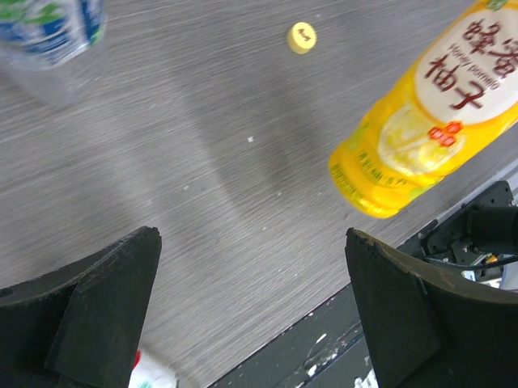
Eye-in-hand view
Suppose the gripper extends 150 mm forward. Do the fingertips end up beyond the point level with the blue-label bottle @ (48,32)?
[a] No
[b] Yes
b
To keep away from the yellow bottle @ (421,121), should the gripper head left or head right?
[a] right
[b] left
b
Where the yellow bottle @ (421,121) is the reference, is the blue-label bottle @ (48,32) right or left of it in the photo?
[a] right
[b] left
b
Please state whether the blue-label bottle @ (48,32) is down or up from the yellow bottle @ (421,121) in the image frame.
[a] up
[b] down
a
